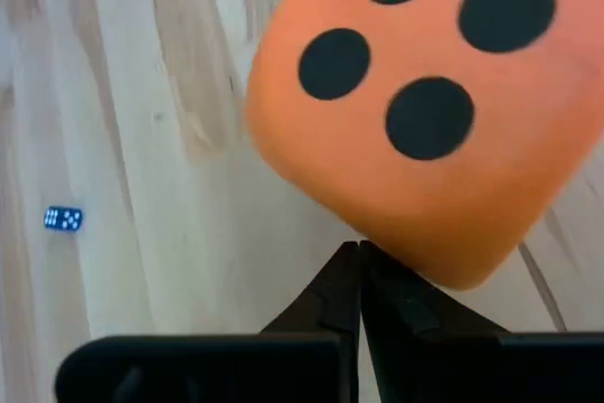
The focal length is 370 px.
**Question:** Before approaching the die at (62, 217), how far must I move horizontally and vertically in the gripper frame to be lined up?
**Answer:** You'd move 0.168 m left and 0.030 m down.

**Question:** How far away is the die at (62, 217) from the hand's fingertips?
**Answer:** I estimate 0.197 m.

